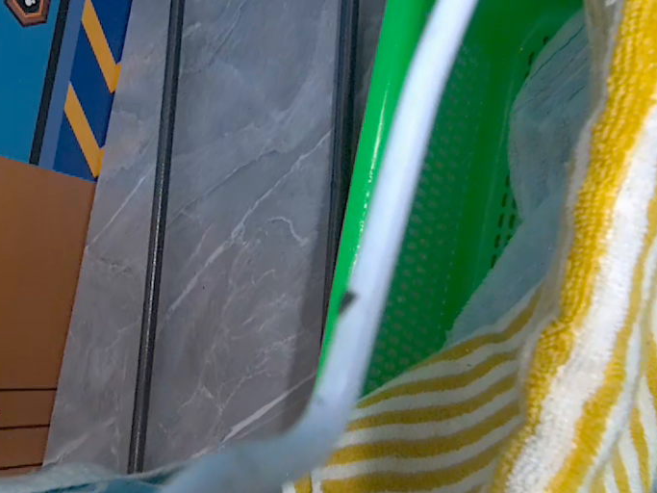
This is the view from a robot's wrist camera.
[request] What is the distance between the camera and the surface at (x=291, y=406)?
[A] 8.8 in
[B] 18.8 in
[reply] [B]
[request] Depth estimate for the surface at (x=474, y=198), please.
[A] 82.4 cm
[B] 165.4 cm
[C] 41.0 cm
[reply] [C]
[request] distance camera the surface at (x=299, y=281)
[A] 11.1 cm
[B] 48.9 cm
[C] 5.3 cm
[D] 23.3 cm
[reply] [B]
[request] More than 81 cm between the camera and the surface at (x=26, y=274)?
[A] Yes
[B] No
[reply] [B]
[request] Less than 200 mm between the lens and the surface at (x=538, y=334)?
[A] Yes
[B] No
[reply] [A]
